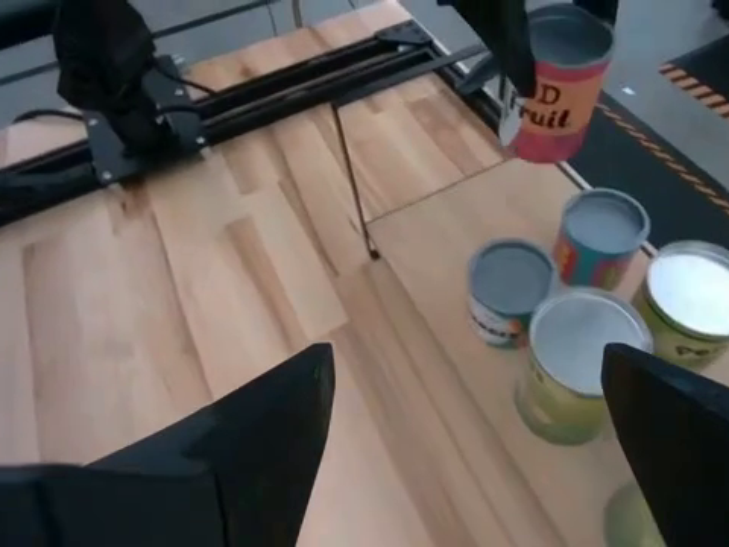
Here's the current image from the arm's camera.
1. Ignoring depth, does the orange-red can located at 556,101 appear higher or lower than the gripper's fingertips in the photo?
higher
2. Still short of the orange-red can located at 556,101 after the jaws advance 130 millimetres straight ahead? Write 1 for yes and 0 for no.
1
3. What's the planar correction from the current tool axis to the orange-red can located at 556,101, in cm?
6.9 centimetres to the right, then 5.1 centimetres up
